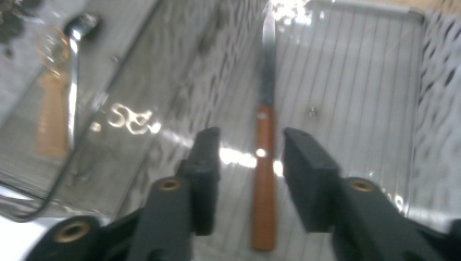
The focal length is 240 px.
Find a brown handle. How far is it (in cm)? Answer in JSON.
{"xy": [264, 225], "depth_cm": 15.9}
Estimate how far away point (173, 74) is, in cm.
18.5
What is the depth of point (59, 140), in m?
0.188
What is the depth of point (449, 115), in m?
0.144
